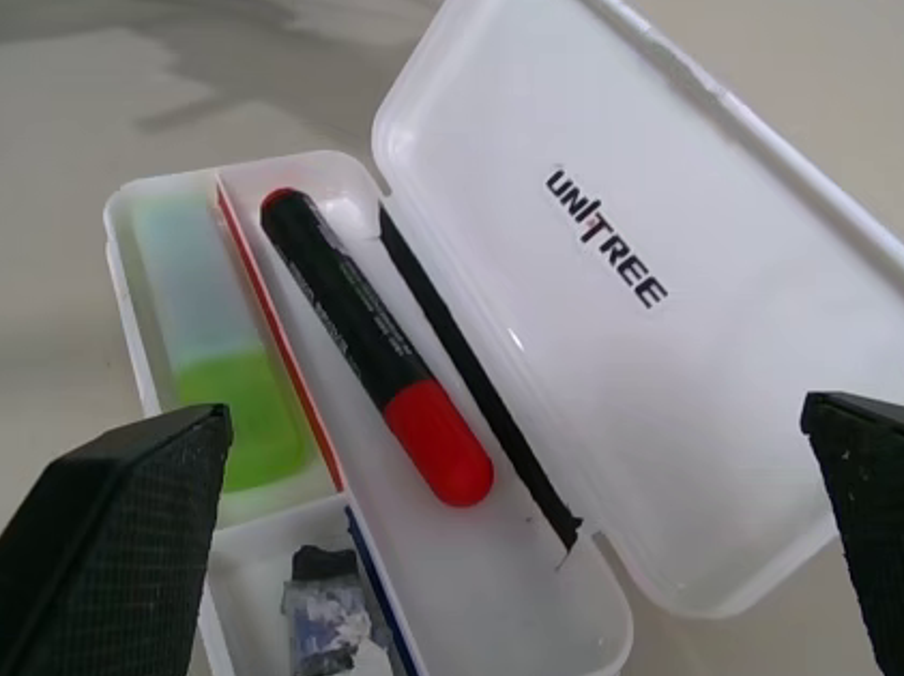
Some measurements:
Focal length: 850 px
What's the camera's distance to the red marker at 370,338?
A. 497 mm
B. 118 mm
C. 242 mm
C
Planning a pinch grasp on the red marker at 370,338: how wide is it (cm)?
1.8 cm
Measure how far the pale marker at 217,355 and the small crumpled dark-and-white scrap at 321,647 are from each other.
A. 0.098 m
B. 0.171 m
A
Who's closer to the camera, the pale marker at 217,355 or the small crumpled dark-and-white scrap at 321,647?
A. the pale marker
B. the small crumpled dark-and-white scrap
B
